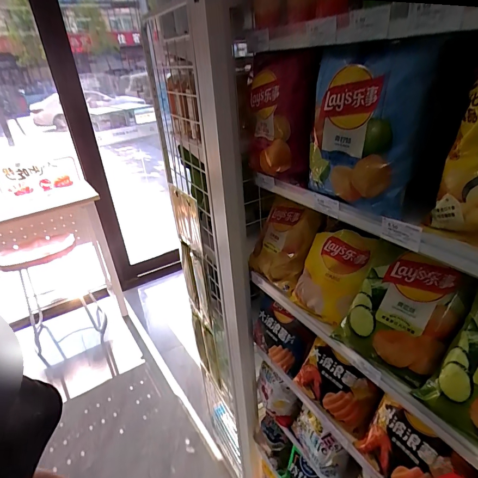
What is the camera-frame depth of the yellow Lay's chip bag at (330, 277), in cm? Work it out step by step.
Edges: (354, 231), (314, 316)
Real size across the view ≈ 16.3 cm
Apparent size = √((354 − 314)² + (316 − 231)²) = 94 px
Focal length ≈ 340 px
Depth = focal length × real size ÷ apparent size = 340 × 16.3 ÷ 94 = 59.0 cm
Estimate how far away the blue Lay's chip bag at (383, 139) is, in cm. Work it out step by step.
Edges: (423, 39), (384, 216)
Real size across the view ≈ 23.2 cm
Apparent size = √((423 − 384)² + (216 − 39)²) = 181 px
Depth = focal length × real size ÷ apparent size = 340 × 23.2 ÷ 181 = 43.6 cm
